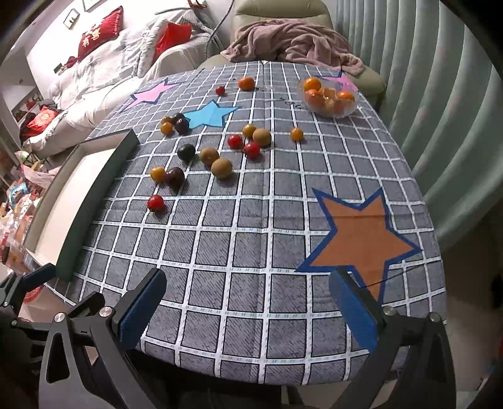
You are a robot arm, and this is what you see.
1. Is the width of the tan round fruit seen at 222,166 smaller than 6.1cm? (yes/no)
Yes
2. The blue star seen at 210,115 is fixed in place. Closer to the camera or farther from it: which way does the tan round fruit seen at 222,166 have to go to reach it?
Farther
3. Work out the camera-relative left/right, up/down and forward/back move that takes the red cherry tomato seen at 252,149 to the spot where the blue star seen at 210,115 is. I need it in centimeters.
Left: 7.8cm, up: 10.5cm, forward: 8.6cm
